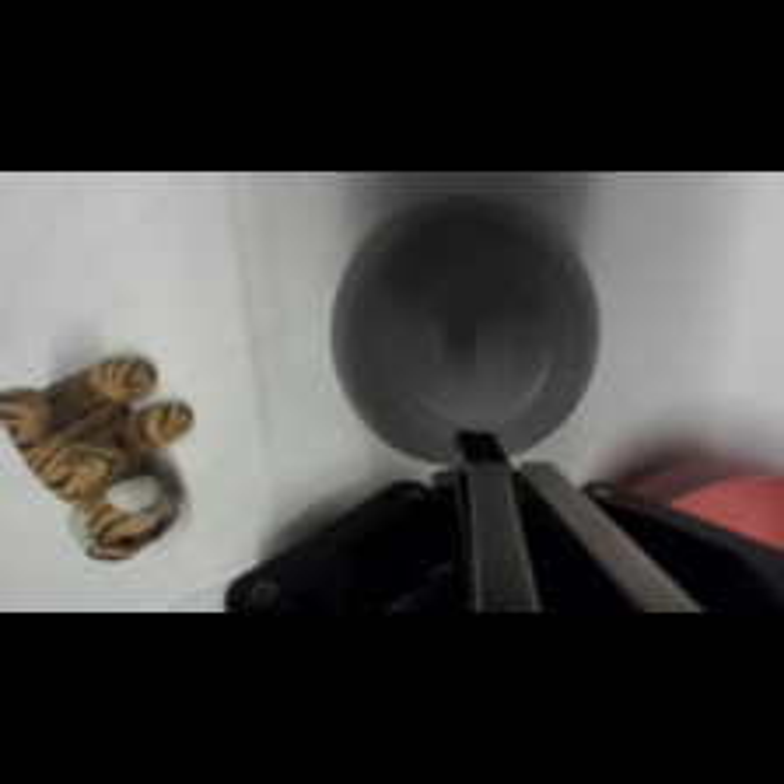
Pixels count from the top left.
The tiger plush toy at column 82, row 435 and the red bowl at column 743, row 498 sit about 45.1 cm from each other.
